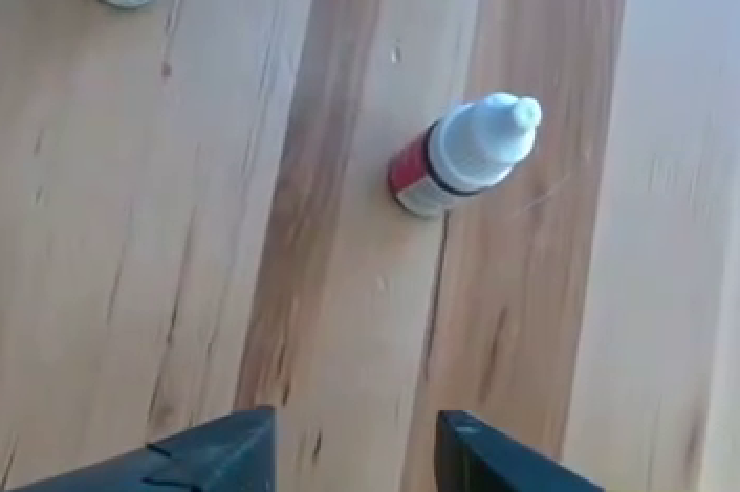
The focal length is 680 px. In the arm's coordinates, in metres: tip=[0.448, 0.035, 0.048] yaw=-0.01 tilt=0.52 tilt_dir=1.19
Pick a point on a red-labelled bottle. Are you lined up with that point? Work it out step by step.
Red-labelled bottle: pixel (458, 151)
Where the gripper would land: (296, 426)
Gap right in the image: about 0.026 m
Gap up in the image: about 0.057 m
Image right, in the arm's axes = (cos(yaw), sin(yaw)) = (cos(-0.01), sin(-0.01)) = (1.000, -0.010)
Image up, in the arm's axes = (-sin(yaw), cos(yaw)) = (0.010, 1.000)
Move = gap right * image right + gap up * image up = 0.026 * (1.000, -0.010) + 0.057 * (0.010, 1.000) = (0.027, 0.057) m
Goal = tip + move = (0.448, 0.035) + (0.027, 0.057) = (0.475, 0.092) m
Distance to move = sqrt(0.027^2 + 0.057^2) = 0.063 m
Lined up (within 0.02 m)? 0.063 >= 0.02, so no
